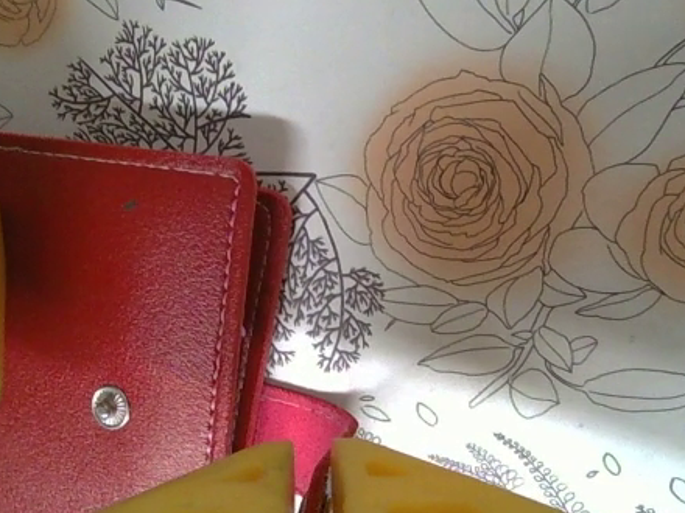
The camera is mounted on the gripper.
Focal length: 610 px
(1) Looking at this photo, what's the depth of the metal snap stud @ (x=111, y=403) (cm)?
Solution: Depth: 11.9 cm.
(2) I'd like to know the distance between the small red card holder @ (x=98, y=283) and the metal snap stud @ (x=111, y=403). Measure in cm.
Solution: I'd say 2.4 cm.
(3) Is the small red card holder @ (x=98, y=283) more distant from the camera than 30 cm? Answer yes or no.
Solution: No.
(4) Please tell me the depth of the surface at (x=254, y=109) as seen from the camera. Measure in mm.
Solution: The depth is 119 mm.
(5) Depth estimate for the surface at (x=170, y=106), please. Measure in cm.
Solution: I'd estimate 12.3 cm.
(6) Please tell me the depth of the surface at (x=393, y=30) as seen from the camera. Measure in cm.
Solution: 11.1 cm from the camera.
